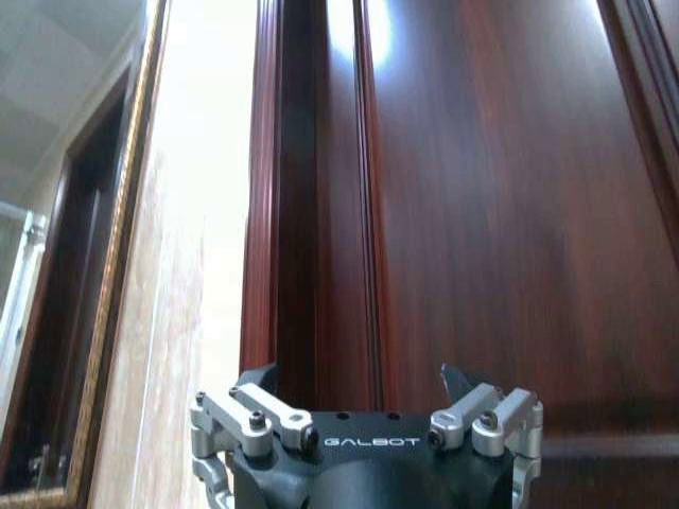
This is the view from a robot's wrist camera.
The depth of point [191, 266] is 807 mm.
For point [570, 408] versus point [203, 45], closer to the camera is point [570, 408].
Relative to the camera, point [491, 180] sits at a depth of 511 mm.
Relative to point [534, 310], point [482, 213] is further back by 70 mm.
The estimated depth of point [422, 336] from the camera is 521 mm.
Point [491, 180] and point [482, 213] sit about 40 mm from each other.
